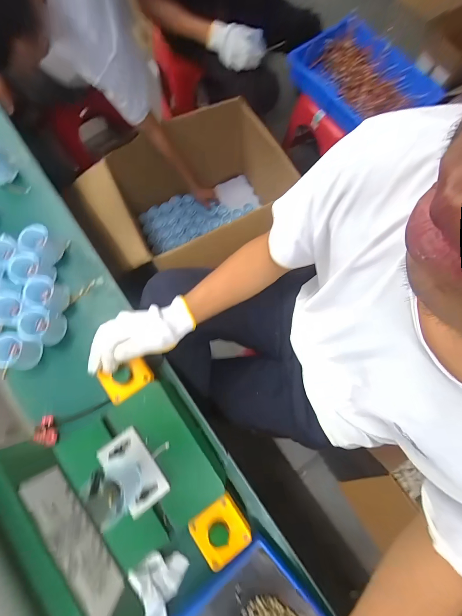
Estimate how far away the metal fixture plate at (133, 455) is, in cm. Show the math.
Edge pixels: (112, 439), (154, 505)
Actual size ~ 10.8 cm
Size in the image = sqrt((154 - 112)**2 + (505 - 439)**2) = 78 px
Focal length ~ 270 px
Depth = focal length * actual size / size in the image = 270 * 10.8 / 78 = 37.4 cm
